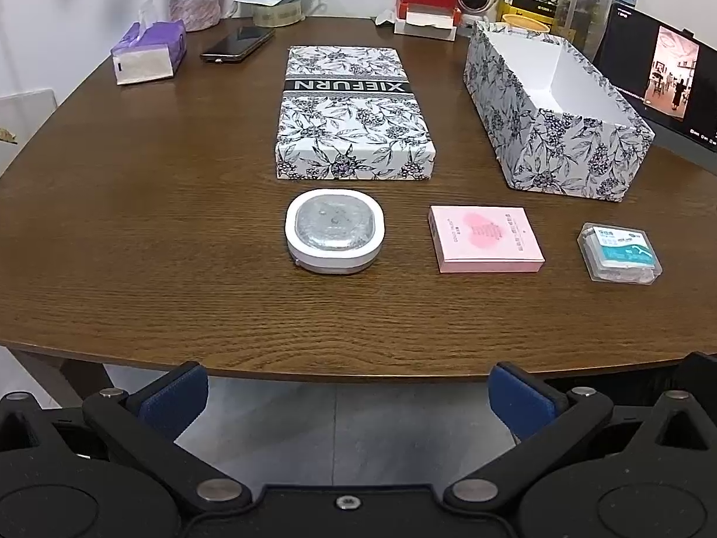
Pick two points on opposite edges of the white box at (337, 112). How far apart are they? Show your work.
True span ≈ 15.5 cm
Edge pixels: (280, 112), (420, 112)
Span in pixels = 420 − 280 = 140 px
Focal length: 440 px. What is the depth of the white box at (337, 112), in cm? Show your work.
Distance from the camera = focal length × true span / span in pixels = 440 × 15.5 / 140 = 48.7 cm
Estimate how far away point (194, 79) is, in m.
0.585
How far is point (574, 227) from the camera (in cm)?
40.8
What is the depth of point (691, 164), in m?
0.536
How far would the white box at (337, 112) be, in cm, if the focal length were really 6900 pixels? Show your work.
Distance from the camera = focal length × true span / span in pixels = 6900 × 15.5 / 140 = 763.9 cm
